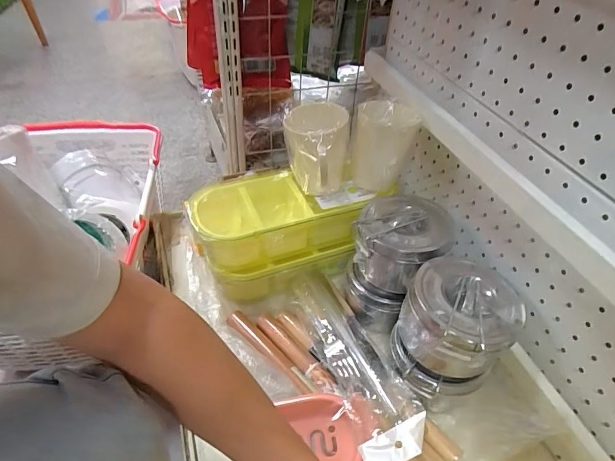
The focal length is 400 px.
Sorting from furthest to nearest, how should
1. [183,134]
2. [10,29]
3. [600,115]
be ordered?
1. [10,29]
2. [183,134]
3. [600,115]

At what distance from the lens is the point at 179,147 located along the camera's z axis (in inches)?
46.39

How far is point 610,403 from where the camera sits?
1.245 feet

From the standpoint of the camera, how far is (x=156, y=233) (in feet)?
2.273

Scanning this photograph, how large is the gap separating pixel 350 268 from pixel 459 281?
17.0 cm

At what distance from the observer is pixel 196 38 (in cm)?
73.1

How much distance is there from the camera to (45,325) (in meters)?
0.255

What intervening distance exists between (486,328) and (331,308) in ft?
0.759

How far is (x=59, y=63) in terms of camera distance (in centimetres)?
146.7

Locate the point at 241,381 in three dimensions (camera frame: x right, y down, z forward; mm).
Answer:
(-53, 123, 318)

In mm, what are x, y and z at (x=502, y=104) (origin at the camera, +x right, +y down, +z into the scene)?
(216, -139, 447)

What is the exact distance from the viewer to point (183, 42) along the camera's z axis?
1.257 meters

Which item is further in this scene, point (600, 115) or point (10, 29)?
point (10, 29)

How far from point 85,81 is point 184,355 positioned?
1419 mm

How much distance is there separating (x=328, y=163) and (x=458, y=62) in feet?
0.653

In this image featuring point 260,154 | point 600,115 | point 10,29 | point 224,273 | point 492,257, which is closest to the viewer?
point 600,115

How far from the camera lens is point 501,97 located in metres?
0.448

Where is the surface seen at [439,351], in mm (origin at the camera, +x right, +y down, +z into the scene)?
(142, 131, 419)

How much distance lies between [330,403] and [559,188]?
1.096 feet

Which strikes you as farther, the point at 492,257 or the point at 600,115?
the point at 492,257

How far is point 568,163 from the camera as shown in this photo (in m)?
0.384

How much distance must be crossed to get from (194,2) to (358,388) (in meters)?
0.663

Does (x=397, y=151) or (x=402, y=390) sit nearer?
(x=402, y=390)
